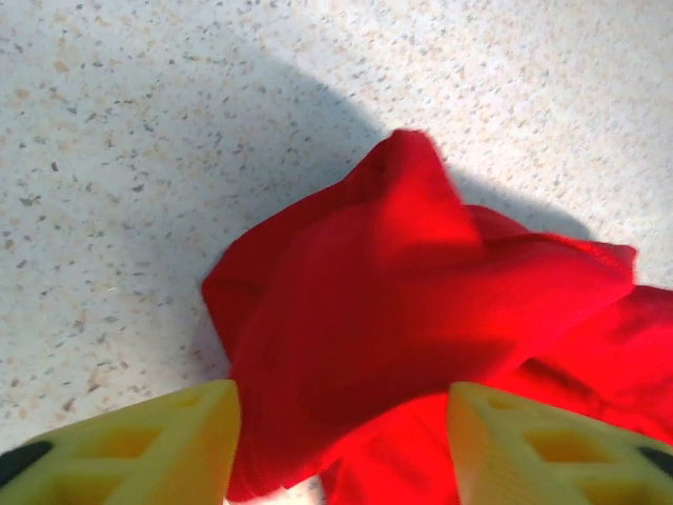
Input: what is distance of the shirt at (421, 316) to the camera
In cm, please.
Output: 11.3 centimetres.
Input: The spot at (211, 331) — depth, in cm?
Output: 16.6 centimetres.
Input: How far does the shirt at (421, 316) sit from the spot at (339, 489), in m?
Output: 0.112 metres.
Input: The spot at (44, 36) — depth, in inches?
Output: 6.0 inches.
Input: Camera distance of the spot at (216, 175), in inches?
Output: 6.9 inches.
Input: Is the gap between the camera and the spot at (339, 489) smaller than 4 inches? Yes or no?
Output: No.
